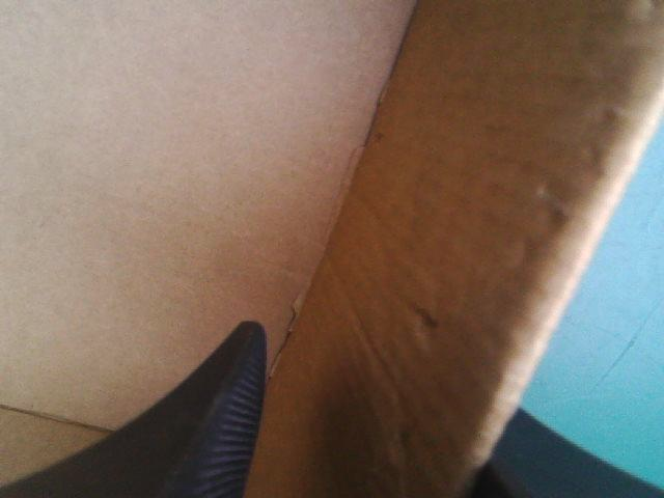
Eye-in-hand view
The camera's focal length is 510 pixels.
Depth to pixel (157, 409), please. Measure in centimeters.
8.1 centimeters.
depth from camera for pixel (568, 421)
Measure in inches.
7.8 inches.
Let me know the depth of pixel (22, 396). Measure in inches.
6.3 inches.
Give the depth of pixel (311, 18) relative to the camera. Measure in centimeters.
14.7 centimeters.
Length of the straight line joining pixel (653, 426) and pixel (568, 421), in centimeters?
3.8 centimeters.
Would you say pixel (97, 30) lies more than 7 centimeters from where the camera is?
Yes.
